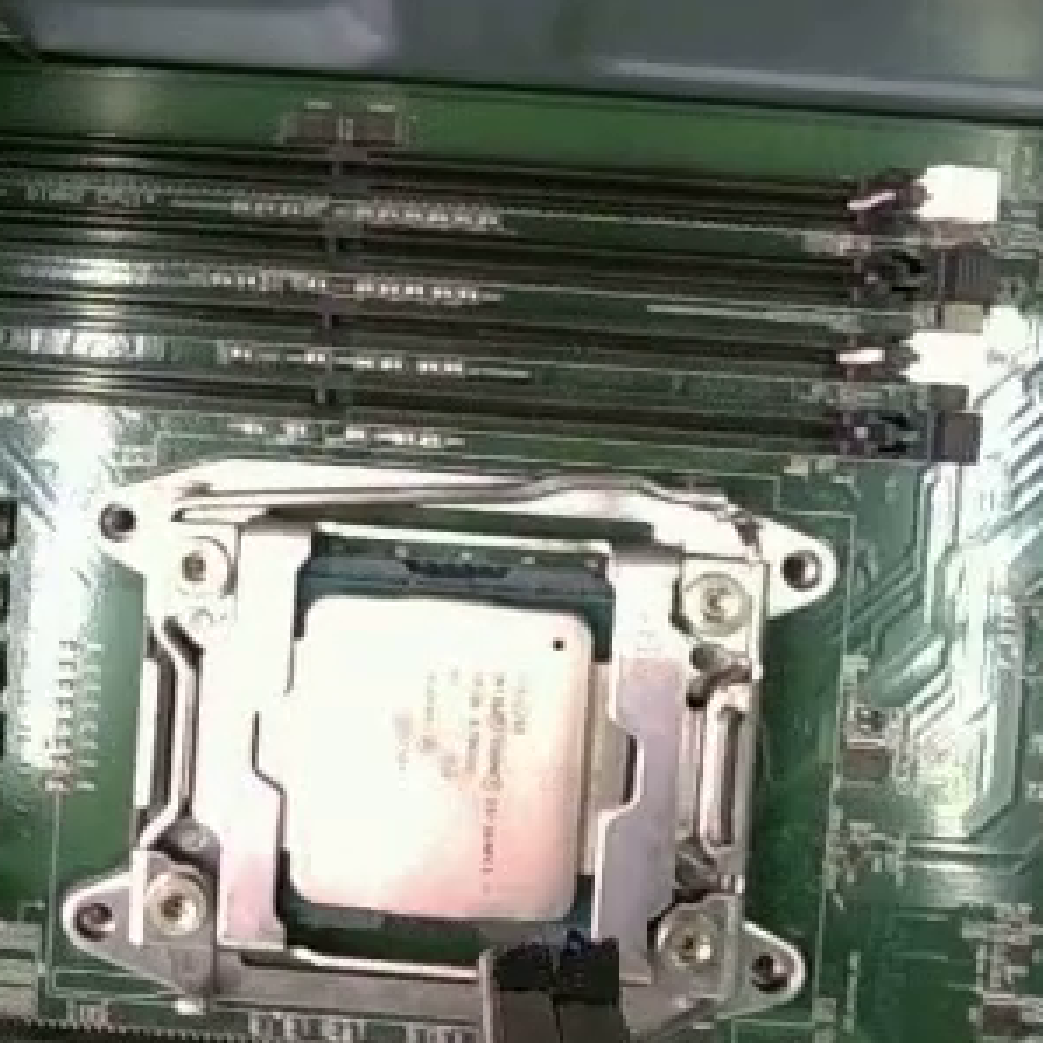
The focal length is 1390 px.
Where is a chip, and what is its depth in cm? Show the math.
Position in the image: (428, 743)
Opposite edges: (266, 747), (584, 768)
Apparent size = √((584 − 266)² + (768 − 747)²) = 319 px
Physical size ≈ 4.2 cm
Distance = focal length × physical size ÷ apparent size = 1390 × 4.2 ÷ 319 = 18.3 cm
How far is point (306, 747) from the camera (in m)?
0.185
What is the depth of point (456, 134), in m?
0.190
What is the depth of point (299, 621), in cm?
18.7
